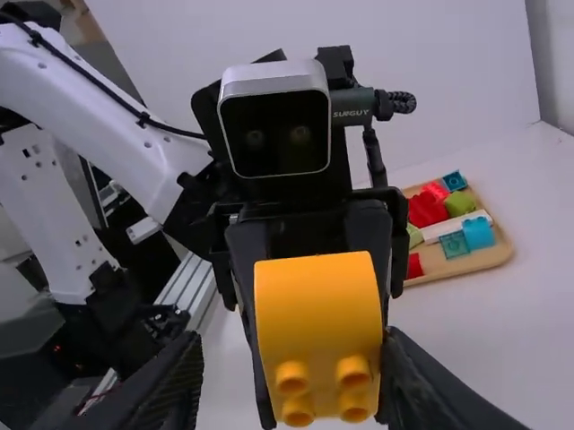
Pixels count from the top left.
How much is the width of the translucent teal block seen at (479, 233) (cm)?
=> 3.5 centimeters
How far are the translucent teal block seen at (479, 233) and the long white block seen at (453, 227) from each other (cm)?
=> 4.6 centimeters
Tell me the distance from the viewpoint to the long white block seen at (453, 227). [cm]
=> 51.4 centimeters
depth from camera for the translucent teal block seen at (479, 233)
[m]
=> 0.471 meters
